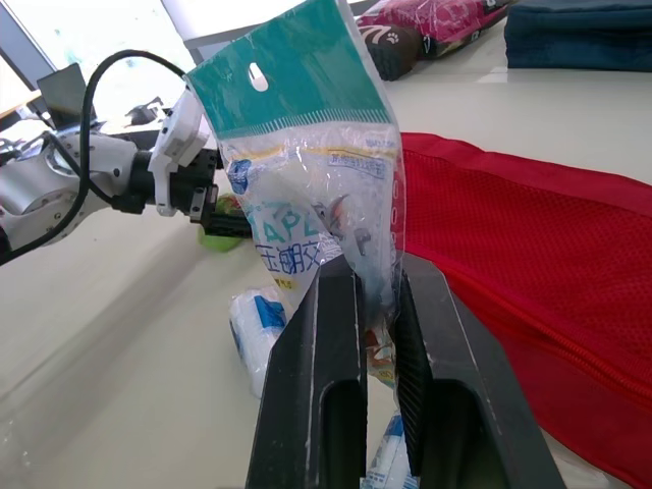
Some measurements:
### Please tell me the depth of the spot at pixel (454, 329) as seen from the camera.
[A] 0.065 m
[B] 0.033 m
[A]

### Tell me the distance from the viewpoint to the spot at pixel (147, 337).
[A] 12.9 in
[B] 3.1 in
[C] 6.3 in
[A]

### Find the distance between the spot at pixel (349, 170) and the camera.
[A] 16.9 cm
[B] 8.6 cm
[B]

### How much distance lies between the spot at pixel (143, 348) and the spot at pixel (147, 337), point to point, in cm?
1.1 cm

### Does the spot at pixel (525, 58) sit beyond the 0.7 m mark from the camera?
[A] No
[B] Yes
[A]

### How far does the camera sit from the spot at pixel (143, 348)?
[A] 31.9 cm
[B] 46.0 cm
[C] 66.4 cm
[A]

